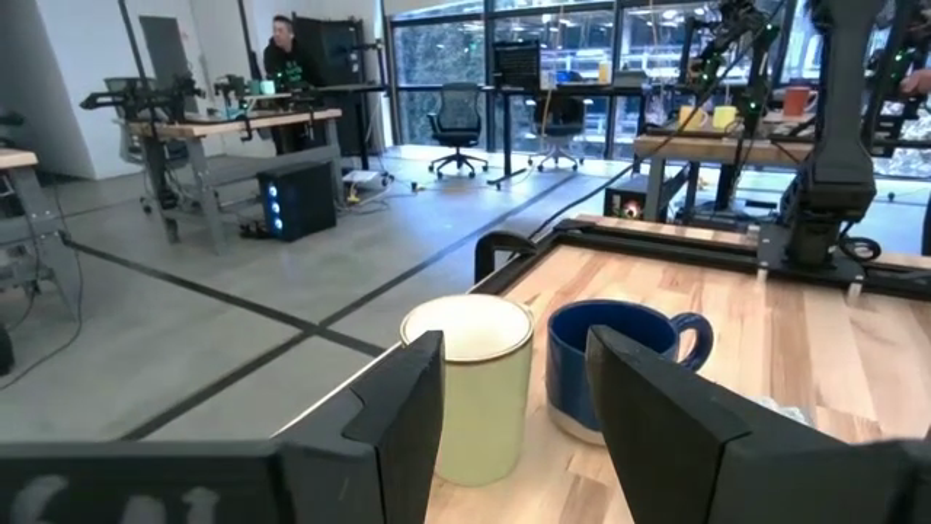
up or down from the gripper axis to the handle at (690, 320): down
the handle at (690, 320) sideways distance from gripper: 181 millimetres to the right
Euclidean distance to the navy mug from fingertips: 334 millimetres
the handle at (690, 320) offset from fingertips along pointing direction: 273 millimetres
